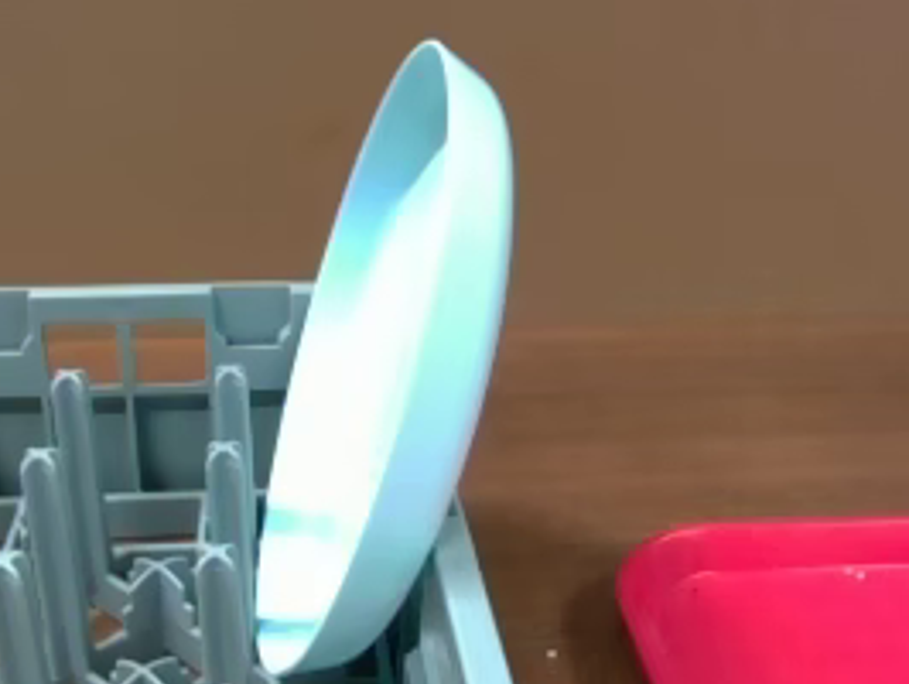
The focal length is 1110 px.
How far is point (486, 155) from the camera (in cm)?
24.2
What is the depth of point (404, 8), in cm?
54.4
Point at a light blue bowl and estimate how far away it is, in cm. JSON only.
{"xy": [370, 360], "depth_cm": 36.4}
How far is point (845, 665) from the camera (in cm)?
38.1
